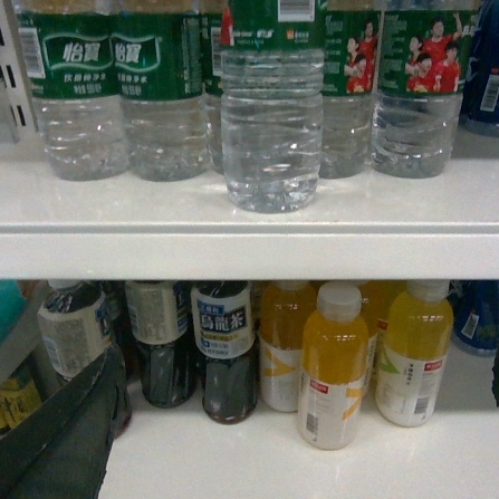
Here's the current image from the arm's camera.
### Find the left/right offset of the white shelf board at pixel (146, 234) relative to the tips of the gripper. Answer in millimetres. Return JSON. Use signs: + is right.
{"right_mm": -84}

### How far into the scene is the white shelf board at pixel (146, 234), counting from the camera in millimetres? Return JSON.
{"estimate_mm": 275}

